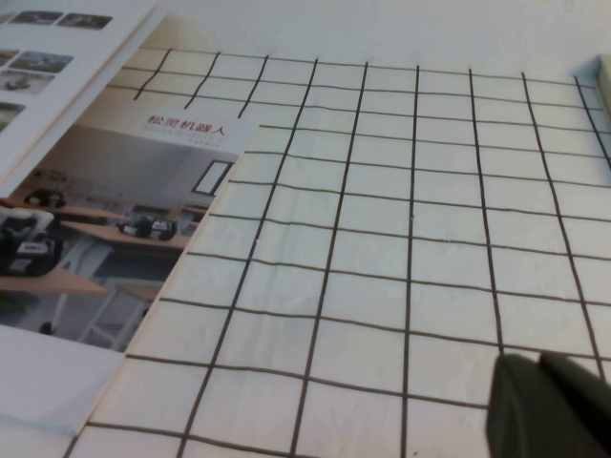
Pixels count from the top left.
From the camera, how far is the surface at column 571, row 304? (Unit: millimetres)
About 332 millimetres
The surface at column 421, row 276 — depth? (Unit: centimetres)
About 34.7 centimetres
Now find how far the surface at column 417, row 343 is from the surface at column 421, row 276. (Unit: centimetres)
About 5.3 centimetres
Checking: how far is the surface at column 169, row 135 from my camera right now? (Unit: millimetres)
About 455 millimetres
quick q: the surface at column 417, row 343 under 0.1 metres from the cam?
No
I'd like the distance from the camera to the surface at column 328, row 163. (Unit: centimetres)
About 43.6 centimetres
